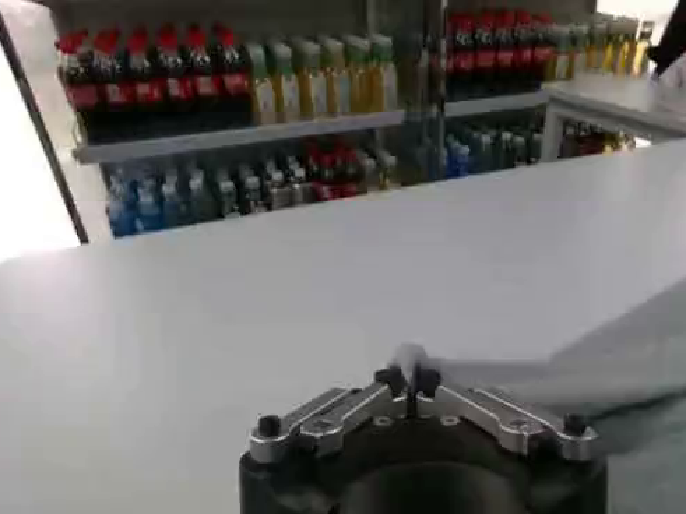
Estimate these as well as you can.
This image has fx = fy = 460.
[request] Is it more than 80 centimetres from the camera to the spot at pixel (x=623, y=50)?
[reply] Yep
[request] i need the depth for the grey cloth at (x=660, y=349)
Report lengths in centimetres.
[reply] Depth: 30.2 centimetres.
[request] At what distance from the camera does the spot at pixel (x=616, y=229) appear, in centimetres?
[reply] About 50.6 centimetres.
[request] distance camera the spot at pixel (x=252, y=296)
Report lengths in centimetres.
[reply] The depth is 44.4 centimetres.
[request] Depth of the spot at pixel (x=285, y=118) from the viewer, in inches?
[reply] Approximately 51.5 inches.
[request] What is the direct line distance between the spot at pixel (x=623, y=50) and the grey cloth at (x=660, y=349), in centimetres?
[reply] Around 162.1 centimetres.
